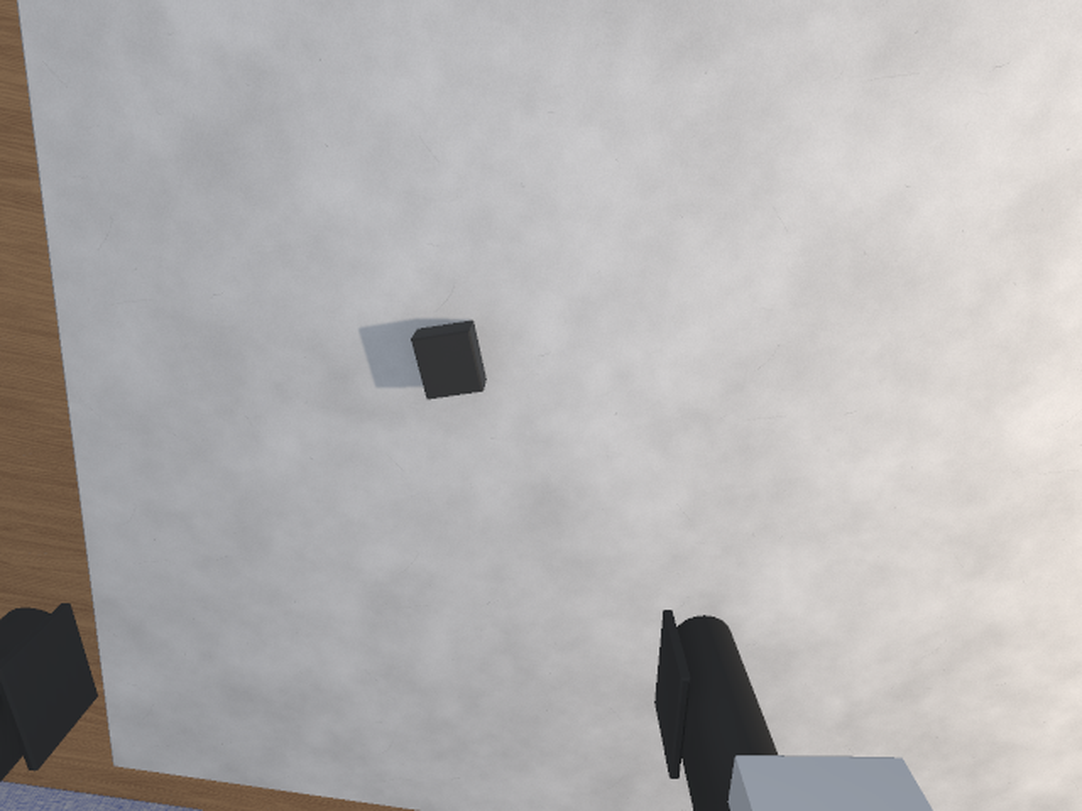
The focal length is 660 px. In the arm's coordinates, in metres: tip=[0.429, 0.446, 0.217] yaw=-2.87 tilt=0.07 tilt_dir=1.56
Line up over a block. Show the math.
Block: at (448, 360)
Going straight down, the gripper lands at: (490, 301)
Gap right in the image ≈ -0.020 m
Gap up in the image ≈ -0.026 m
Image right, in the arm's axes = (cos(yaw), sin(yaw)) = (cos(-2.87), sin(-2.87)) = (-0.963, -0.268)
Image up, in the arm's axes = (-sin(yaw), cos(yaw)) = (0.268, -0.963)
Move = gap right × image right + gap up × image up = -0.020 × (-0.963, -0.268) + (-0.026) × (0.268, -0.963) = (0.012, 0.030) m
Target = tip + move = (0.429, 0.446) + (0.012, 0.030) = (0.441, 0.476) m
Distance to move = √(0.012² + 0.030²) = 0.032 m
Lined up to begin with (within 0.02 m)? 0.032 ≥ 0.02, so no
